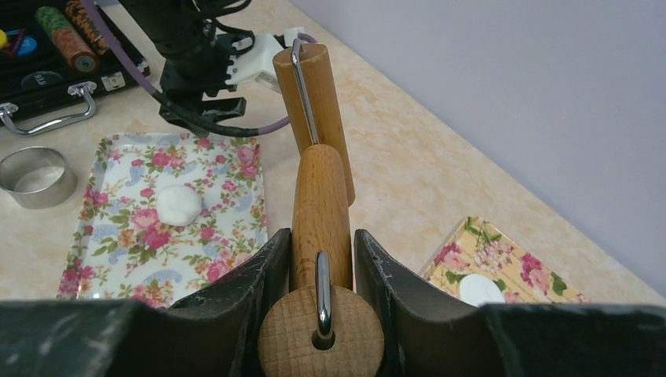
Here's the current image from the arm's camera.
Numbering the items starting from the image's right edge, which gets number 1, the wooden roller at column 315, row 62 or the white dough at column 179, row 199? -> the wooden roller
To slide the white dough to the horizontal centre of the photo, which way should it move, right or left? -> right
